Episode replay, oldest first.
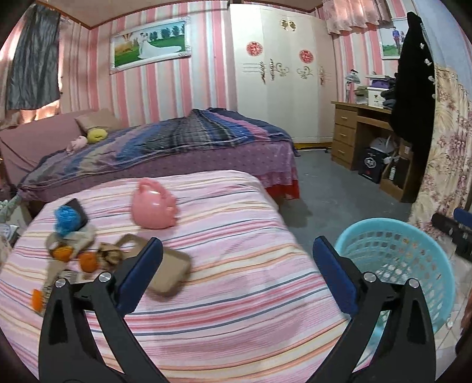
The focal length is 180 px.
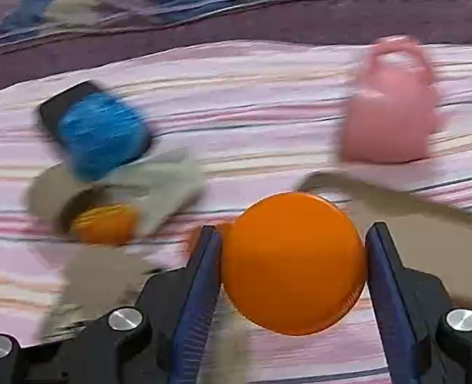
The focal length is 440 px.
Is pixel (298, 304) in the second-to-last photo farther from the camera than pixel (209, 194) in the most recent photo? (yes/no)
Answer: No.
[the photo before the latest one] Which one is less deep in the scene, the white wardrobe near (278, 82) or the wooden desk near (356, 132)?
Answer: The wooden desk.
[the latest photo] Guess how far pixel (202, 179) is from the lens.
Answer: Approx. 0.31 meters.
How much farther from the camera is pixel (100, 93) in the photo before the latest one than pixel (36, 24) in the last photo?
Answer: 1.06 meters.
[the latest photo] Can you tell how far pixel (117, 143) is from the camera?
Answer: Approx. 0.31 meters.
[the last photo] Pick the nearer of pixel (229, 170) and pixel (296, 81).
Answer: Pixel (229, 170).
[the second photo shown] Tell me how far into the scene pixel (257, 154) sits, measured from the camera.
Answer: Approx. 0.35 meters.
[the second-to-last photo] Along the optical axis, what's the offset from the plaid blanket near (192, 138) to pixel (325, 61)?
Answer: Approx. 1.03 meters.
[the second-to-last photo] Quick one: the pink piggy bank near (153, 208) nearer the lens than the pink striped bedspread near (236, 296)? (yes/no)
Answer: No.
